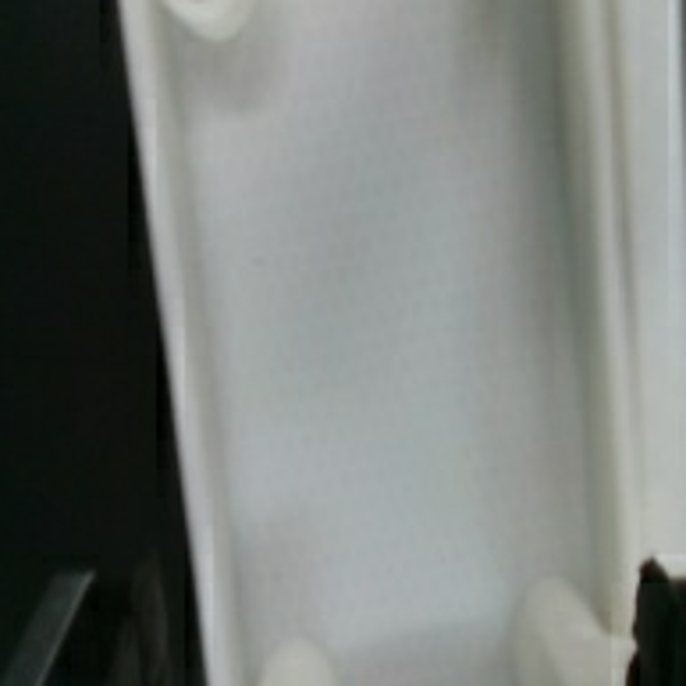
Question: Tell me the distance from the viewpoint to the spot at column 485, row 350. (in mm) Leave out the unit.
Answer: 213

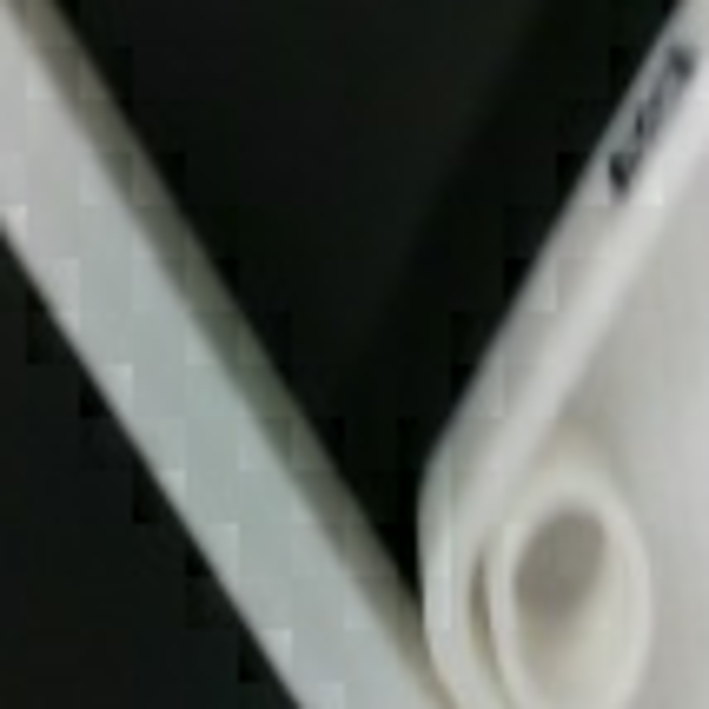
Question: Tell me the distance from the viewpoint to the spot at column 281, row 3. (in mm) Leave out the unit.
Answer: 239

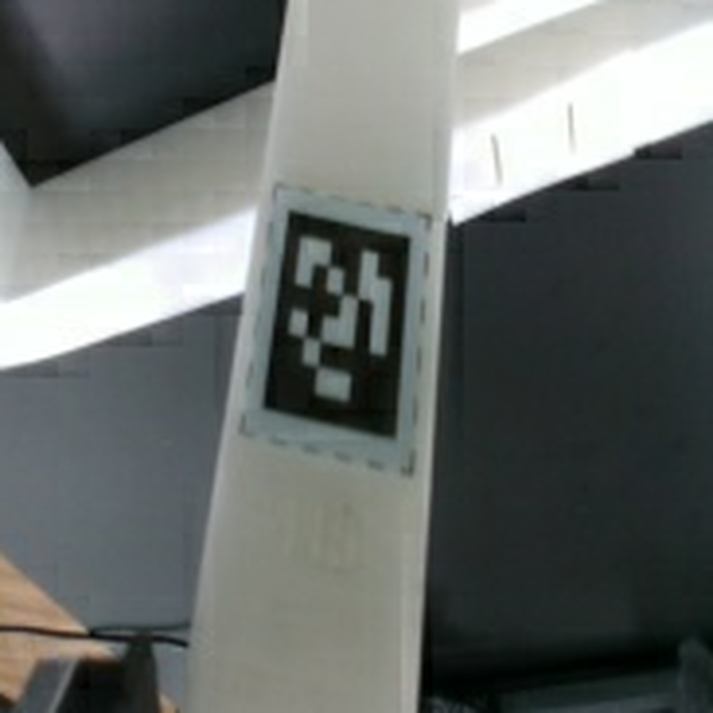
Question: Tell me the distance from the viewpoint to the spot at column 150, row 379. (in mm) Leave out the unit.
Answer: 296

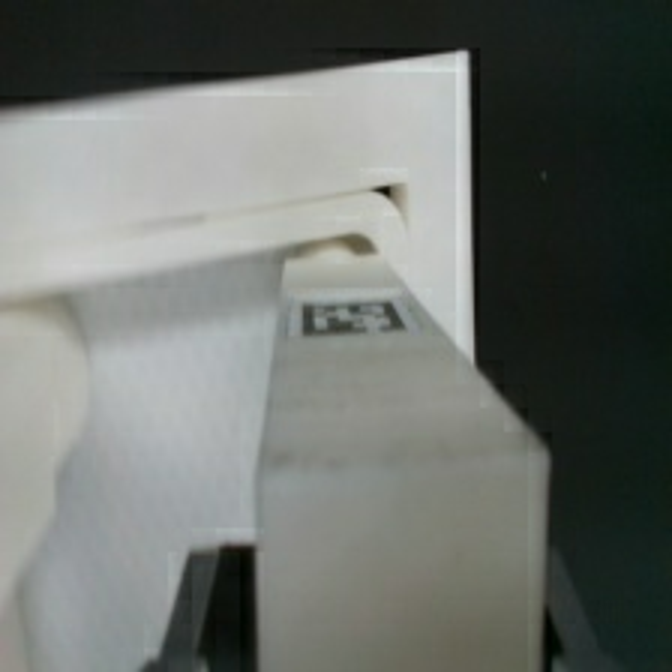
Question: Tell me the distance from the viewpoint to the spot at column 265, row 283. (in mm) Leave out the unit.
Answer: 170

